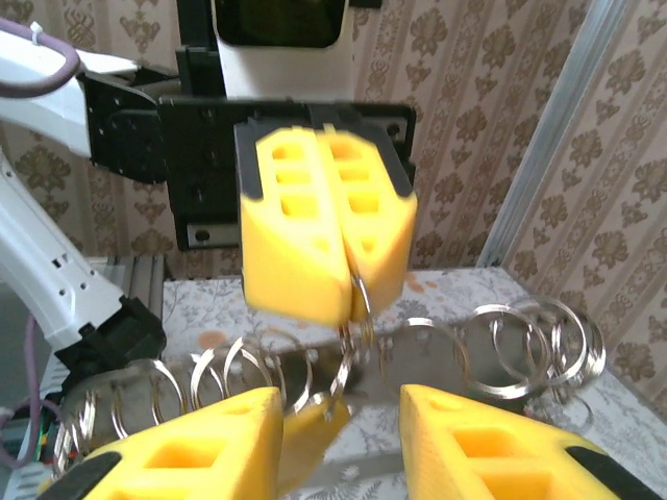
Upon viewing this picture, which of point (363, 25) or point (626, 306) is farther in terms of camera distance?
point (626, 306)

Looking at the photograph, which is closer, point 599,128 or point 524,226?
point 599,128

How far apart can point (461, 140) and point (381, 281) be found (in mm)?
750

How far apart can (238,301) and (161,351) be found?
244 mm

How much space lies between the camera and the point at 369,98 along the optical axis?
68.2cm

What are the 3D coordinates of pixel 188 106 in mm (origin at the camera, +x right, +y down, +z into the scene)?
(-52, -50, 141)

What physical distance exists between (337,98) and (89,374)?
0.341 meters

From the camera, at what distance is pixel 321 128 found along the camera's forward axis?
0.135 metres

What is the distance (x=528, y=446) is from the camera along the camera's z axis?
0.064 meters

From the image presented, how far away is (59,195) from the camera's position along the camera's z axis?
0.614m

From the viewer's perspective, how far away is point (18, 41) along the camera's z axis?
266mm

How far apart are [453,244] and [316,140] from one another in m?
0.855

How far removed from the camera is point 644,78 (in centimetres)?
66.6

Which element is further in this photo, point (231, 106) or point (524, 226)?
point (524, 226)

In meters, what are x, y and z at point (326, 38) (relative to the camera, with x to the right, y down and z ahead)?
(-0.004, -0.076, 0.145)

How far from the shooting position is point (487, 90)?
74.0 centimetres

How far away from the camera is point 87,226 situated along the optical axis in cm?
65.4
